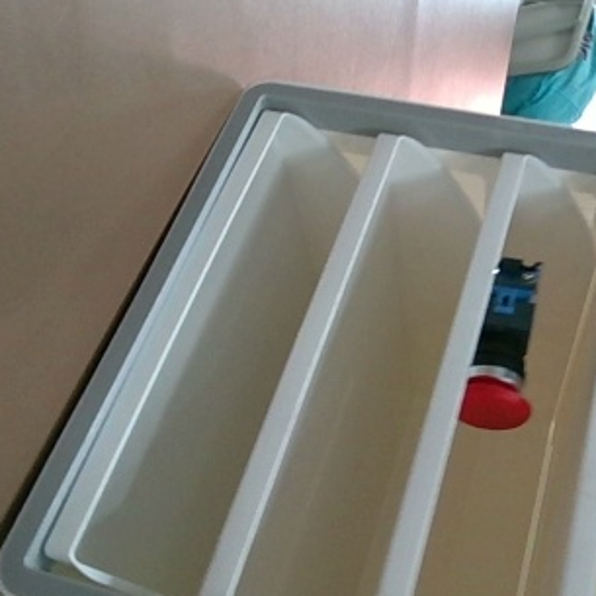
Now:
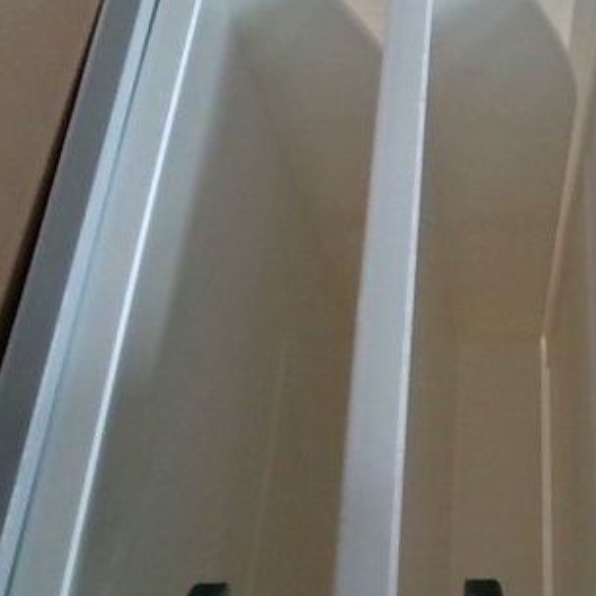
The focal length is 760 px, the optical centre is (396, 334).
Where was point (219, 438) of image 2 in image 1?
[218, 395]
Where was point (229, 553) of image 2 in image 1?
[208, 463]
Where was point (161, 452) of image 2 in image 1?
[185, 387]
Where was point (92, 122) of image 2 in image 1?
[192, 211]
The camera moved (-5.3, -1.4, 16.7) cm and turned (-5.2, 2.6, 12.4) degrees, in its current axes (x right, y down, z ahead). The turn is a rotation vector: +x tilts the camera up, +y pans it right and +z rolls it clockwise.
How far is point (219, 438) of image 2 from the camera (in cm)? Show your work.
Match in image 1: (218, 395)
Lens distortion: small
With the camera's turn undone = (218, 395) rotated by (5.2, -2.6, -12.4) degrees = (193, 367)
Shift in y = 367 − 438 = -71 px
Pixels from centre = 367 − 334 = 33 px
Depth = (focal length × move down − pixels from centre × move ahead) / shift = (760 × (-1.4) − 33 × 16.7) / (-71) = (-1064 − 551.1) / (-71) = -1615.1 / (-71) = 22.7 cm
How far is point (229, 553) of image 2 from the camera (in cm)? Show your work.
Match in image 1: (208, 463)
Lens distortion: small
With the camera's turn undone = (208, 463) rotated by (5.2, -2.6, -12.4) degrees = (199, 435)
Shift in y = 435 − 553 = -118 px
Pixels from centre = 435 − 334 = 101 px
Depth = (focal length × move down − pixels from centre × move ahead) / shift = (760 × (-1.4) − 101 × 16.7) / (-118) = (-1064 − 1686.7) / (-118) = -2750.7 / (-118) = 23.3 cm
